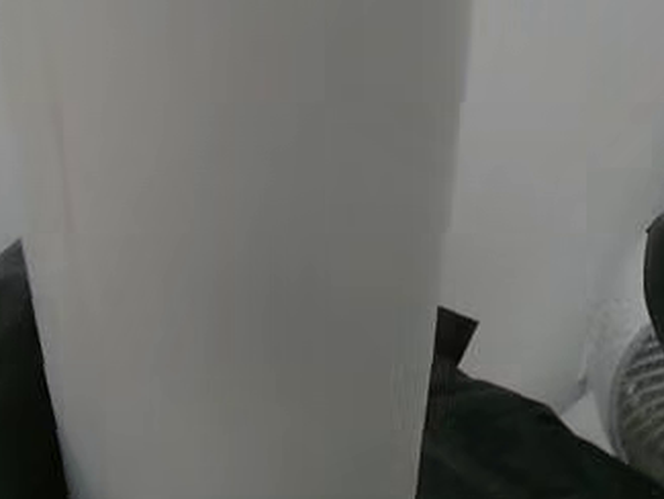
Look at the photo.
> How far does the camera sit from point (285, 201), in millimetres? Spell it out.
fifty-eight millimetres
> I want to know how far point (3, 283) is from the camera. (Unit: millimetres) Spell it out.
seventy millimetres
> Point (74, 315) is how far from the camera, in millimetres? Spell it out.
sixty-two millimetres
> Camera distance of point (119, 479), in millimetres? Spell it out.
sixty-six millimetres
> How far into the scene is point (90, 426), counting from the camera, in millimetres? Spell it out.
sixty-five millimetres
